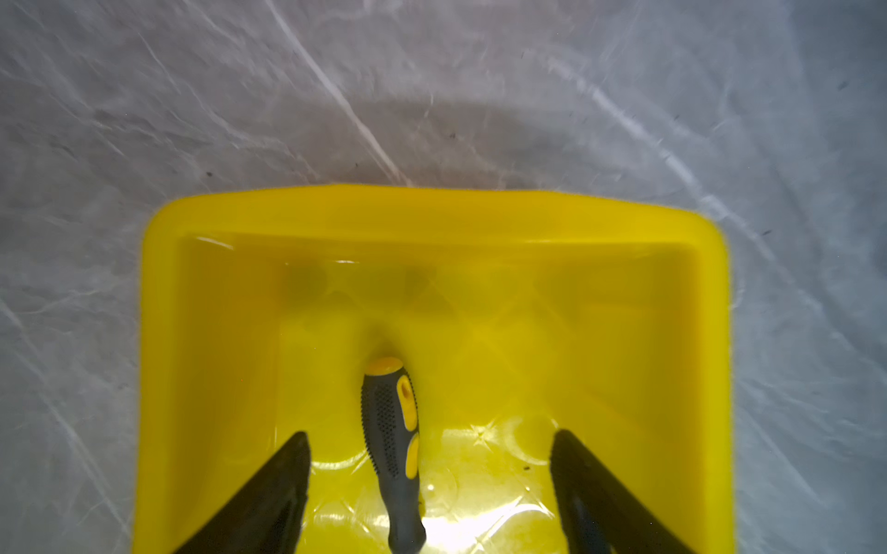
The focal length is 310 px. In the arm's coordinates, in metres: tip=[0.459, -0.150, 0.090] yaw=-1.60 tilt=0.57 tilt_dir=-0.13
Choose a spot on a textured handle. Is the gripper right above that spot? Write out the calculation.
Textured handle: pixel (389, 412)
Where the gripper would land: (422, 390)
Error right in the image ≈ -0.016 m
Error up in the image ≈ -0.002 m
Image right, in the arm's axes = (cos(yaw), sin(yaw)) = (cos(-1.60), sin(-1.60)) = (-0.029, -1.000)
Image up, in the arm's axes = (-sin(yaw), cos(yaw)) = (1.000, -0.029)
Move = error right × image right + error up × image up = -0.016 × (-0.029, -1.000) + (-0.002) × (1.000, -0.029) = (-0.002, 0.016) m
Goal = tip + move = (0.459, -0.150) + (-0.002, 0.016) = (0.457, -0.134) m
Length of the move = √((-0.002)² + 0.016²) = 0.016 m
Lined up (within 0.02 m)? 0.016 < 0.02, so yes
